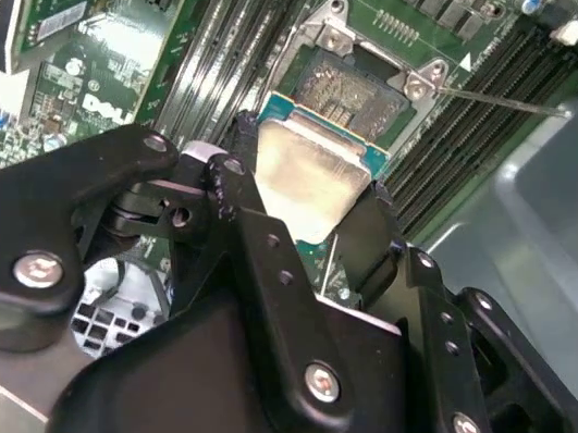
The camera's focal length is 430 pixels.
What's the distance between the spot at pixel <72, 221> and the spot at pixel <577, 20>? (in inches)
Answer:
Estimated: 7.8 inches.
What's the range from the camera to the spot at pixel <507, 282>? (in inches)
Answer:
Its depth is about 7.9 inches.
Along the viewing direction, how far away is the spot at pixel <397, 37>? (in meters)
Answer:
It's about 0.189 meters away.
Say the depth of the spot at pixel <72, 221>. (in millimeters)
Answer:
About 75 millimeters from the camera.
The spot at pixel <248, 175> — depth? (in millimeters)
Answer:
Somewhere near 112 millimeters.
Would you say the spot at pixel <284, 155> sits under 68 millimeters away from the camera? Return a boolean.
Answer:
false
